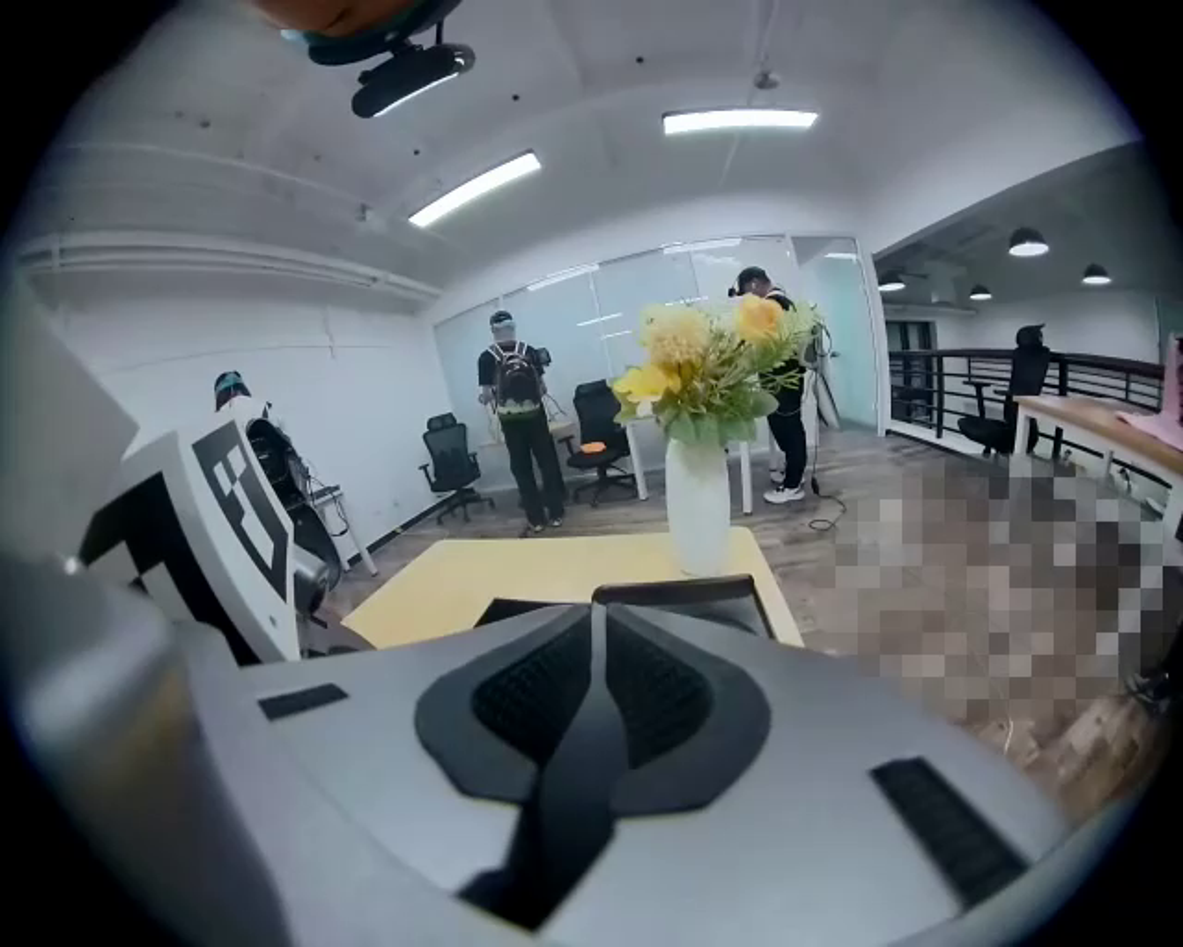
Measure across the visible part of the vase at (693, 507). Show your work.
Real size ~ 6.0 cm
Opposite edges: (668, 507), (729, 507)
Size in pixels = 729 - 668 = 61 px
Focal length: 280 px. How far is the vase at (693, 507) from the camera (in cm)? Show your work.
Depth = focal length * real size / size in pixels = 280 * 6.0 / 61 = 27.5 cm
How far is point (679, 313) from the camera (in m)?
0.196
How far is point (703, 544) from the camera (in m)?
0.269
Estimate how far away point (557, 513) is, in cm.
224.6
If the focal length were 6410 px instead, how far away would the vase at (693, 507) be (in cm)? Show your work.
Depth = focal length * real size / size in pixels = 6410 * 6.0 / 61 = 630.5 cm
